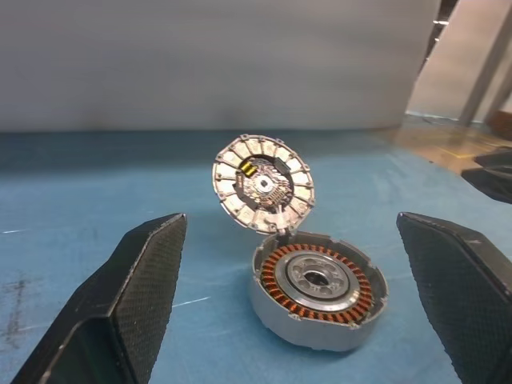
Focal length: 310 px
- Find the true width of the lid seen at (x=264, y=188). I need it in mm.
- 90 millimeters
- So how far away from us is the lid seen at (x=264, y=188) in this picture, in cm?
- 27.3 centimeters
